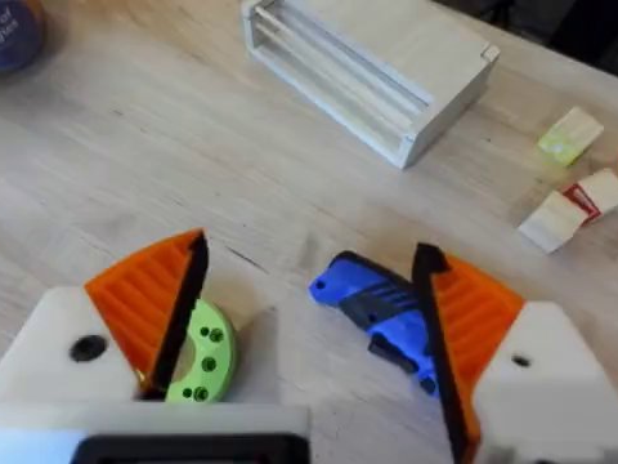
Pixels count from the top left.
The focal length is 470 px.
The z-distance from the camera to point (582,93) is 17 in.
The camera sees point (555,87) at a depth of 17 in.
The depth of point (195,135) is 16 in.
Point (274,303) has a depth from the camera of 14 in.
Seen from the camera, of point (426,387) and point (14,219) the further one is point (14,219).
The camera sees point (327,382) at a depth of 13 in.
